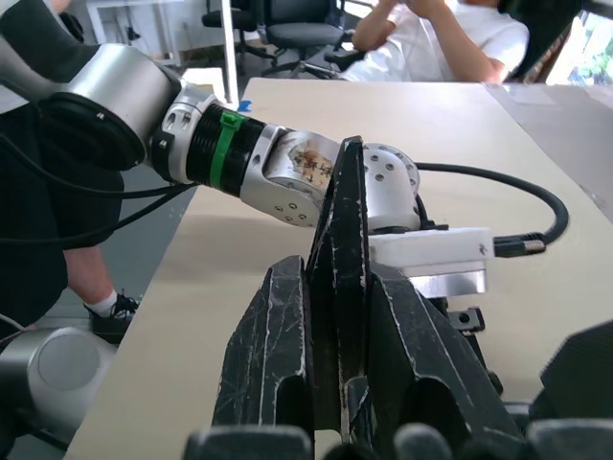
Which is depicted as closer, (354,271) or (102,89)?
(354,271)

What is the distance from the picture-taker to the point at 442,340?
0.064 metres

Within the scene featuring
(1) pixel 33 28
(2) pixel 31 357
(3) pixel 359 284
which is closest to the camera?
(3) pixel 359 284

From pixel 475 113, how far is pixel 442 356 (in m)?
0.546

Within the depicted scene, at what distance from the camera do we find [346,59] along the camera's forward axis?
1.323 meters

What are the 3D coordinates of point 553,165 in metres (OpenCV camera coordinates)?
(0.273, -0.070, 0.411)

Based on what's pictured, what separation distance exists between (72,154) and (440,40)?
1.119 m

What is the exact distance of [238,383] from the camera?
0.193 ft

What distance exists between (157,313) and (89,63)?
0.161 m

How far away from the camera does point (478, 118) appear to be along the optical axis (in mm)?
512

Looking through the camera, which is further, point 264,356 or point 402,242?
point 402,242

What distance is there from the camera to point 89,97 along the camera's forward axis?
8.36 inches

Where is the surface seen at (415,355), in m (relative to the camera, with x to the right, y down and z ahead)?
(0.018, 0.021, 0.061)

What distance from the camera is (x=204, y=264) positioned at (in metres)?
0.289

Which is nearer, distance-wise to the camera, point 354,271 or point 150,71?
point 354,271

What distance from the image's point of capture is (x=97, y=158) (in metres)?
0.241

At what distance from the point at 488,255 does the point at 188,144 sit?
0.588ft

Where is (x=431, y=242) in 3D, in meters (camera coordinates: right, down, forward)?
(0.048, 0.006, 0.145)

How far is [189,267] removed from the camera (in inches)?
11.25

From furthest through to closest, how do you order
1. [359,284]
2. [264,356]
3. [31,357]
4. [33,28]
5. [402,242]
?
[31,357], [33,28], [402,242], [359,284], [264,356]

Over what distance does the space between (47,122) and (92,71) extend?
0.140 ft

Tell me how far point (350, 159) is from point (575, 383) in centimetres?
9.0

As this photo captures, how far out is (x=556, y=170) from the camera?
0.404 meters
